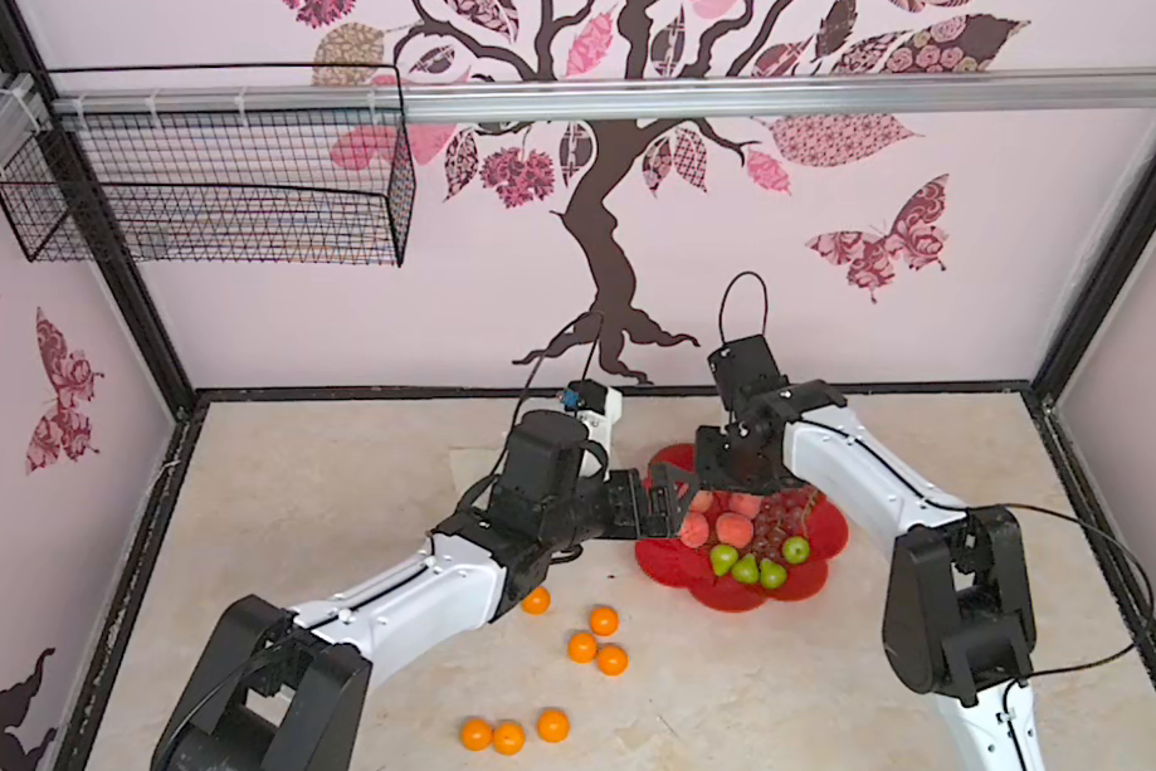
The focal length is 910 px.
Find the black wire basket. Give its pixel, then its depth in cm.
(77, 189), 98.3 cm
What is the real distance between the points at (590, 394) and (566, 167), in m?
0.35
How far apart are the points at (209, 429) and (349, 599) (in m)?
0.74
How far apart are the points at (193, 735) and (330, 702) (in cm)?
8.8
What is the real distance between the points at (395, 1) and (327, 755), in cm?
71.4
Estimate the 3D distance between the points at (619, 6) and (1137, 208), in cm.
63.6
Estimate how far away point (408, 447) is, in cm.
118.6
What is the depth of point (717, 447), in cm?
99.6
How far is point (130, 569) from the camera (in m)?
1.12
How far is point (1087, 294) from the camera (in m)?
1.14
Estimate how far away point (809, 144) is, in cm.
101.5
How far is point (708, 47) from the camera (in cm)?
92.4
